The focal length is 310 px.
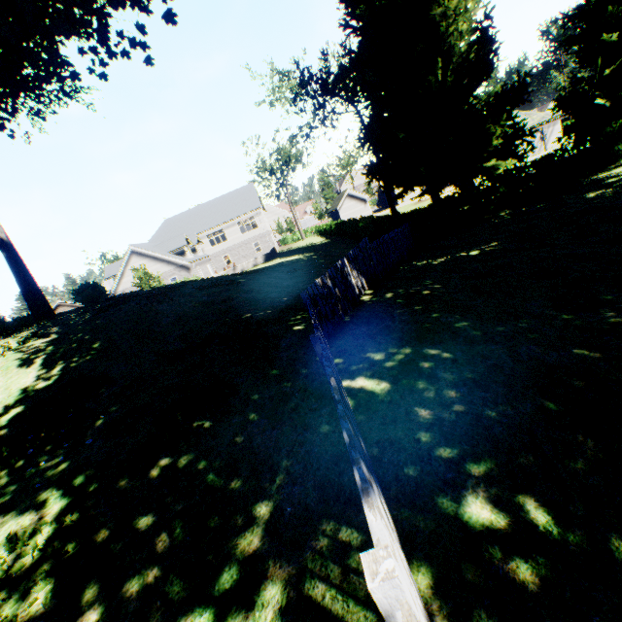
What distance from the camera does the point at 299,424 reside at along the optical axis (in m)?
4.17

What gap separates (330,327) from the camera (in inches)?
264

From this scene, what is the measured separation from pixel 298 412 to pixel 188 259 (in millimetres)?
38660

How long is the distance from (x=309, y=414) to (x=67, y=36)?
1442 cm

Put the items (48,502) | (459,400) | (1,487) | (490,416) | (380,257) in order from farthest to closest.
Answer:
1. (380,257)
2. (1,487)
3. (48,502)
4. (459,400)
5. (490,416)

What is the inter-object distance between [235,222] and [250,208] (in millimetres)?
2988

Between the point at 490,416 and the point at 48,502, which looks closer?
the point at 490,416

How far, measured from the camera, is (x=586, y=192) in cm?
1362

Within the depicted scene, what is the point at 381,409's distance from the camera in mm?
3969

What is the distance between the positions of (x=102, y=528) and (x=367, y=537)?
9.84 ft

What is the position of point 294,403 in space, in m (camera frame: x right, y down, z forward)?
(-0.24, 1.39, 4.64)

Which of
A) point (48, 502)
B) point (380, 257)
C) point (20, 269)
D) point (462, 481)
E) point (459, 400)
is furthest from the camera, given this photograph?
point (20, 269)

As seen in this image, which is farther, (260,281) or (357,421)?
(260,281)

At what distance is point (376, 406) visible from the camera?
4.05m

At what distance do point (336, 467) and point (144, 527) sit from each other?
215 centimetres

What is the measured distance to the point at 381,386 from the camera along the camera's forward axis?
4422mm

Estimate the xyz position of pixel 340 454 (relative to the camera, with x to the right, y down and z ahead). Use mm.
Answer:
(331, 1601, 3473)

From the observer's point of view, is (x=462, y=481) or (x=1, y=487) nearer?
(x=462, y=481)

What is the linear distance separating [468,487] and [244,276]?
64.4ft

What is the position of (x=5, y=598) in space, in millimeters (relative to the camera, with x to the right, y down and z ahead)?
(-2916, 2740, 2967)

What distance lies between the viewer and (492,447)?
9.99 ft

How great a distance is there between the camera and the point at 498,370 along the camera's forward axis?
4.13m

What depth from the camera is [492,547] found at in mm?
2309
